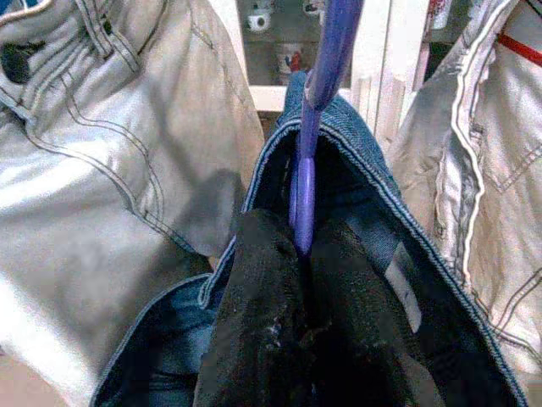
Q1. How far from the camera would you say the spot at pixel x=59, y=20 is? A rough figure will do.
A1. Approximately 18 centimeters

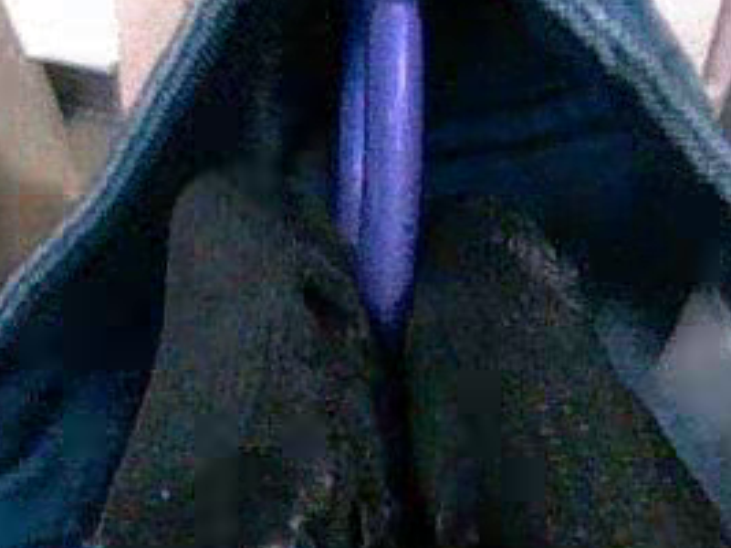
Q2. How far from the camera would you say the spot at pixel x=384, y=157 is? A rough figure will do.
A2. Approximately 8 centimeters

